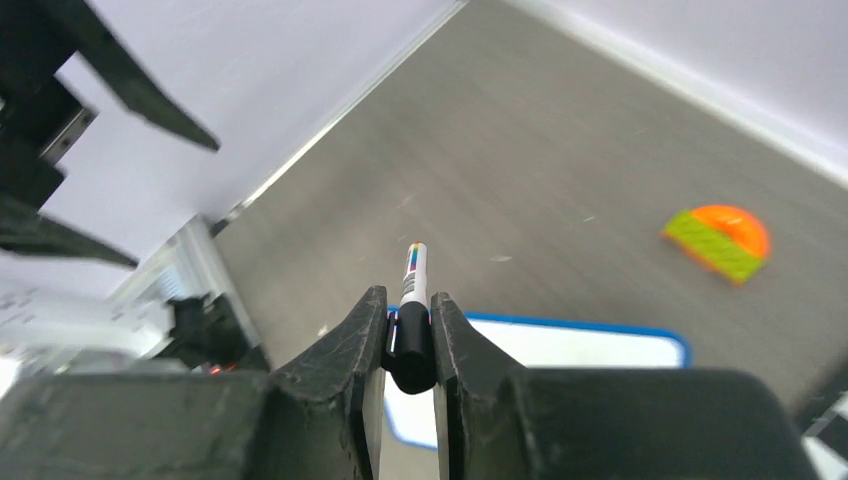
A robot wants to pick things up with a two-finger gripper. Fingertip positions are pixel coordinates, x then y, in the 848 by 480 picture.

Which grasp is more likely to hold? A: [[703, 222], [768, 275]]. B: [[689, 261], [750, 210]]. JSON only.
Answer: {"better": "B", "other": "finger_hits_object"}

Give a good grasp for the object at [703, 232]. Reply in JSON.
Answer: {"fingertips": [[696, 266], [747, 208]]}

